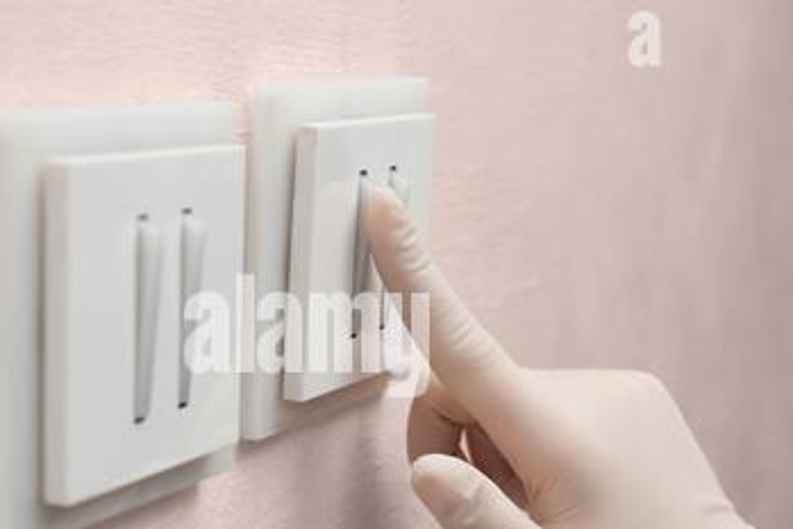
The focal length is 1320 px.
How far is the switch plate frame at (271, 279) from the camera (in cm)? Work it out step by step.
Edge pixels: (287, 81), (278, 433)
Actual size ~ 11.9 cm
Apparent size = sqrt((287 - 278)**2 + (433 - 81)**2) = 352 px
Distance from the camera = focal length * actual size / apparent size = 1320 * 11.9 / 352 = 44.6 cm
